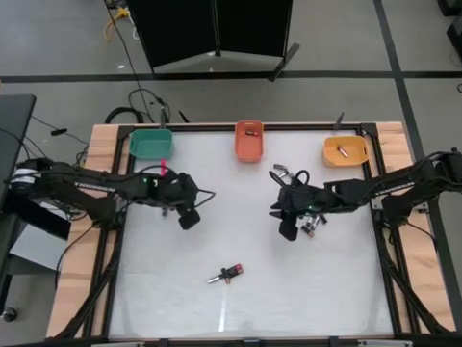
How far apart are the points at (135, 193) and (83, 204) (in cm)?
19.7
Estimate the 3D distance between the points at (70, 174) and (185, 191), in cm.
26.3
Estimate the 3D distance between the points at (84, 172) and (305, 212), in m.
0.566
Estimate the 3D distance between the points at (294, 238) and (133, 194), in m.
0.439
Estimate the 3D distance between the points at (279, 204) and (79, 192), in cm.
56.4
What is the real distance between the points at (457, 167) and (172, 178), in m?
0.742
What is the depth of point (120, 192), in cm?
75.1
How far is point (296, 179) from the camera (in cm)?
91.8
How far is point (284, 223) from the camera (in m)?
0.841
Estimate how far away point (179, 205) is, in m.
0.905
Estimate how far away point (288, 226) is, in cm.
83.5
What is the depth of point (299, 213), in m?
0.858
